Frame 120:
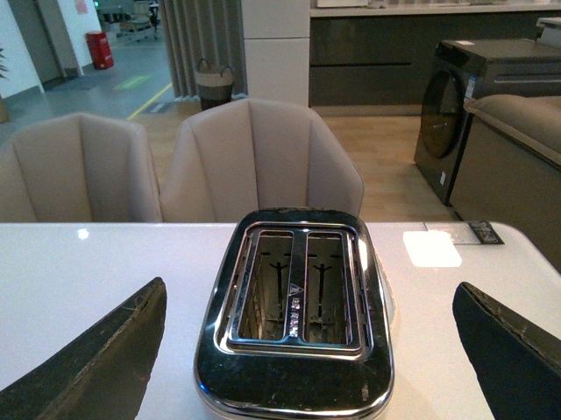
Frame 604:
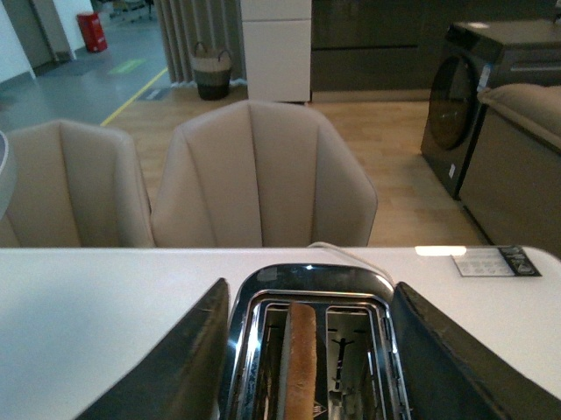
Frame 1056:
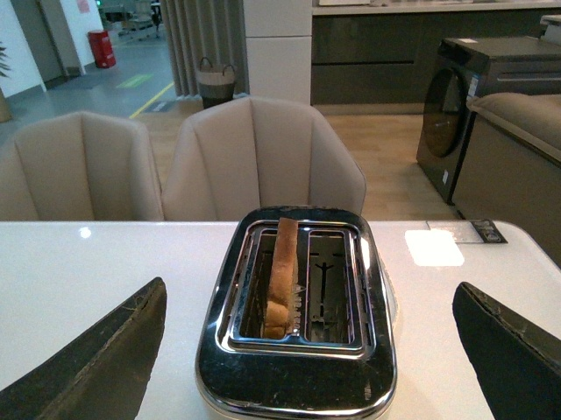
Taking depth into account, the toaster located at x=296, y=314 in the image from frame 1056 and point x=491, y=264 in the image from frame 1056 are 49.1 centimetres apart.
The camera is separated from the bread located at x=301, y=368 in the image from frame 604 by 22.6 centimetres.
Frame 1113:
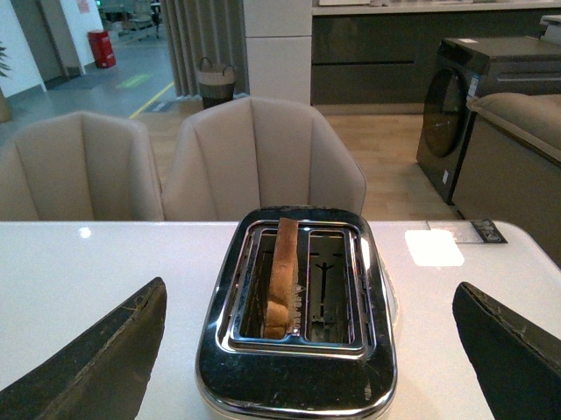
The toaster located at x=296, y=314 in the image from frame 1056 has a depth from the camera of 29.2 centimetres.
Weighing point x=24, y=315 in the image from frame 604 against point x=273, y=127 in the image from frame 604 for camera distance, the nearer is point x=24, y=315 in the image from frame 604.
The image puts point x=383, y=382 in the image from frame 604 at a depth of 25.3 centimetres.
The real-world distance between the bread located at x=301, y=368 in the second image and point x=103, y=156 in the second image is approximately 66.6 centimetres.
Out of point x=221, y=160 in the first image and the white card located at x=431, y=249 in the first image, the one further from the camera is point x=221, y=160 in the first image.
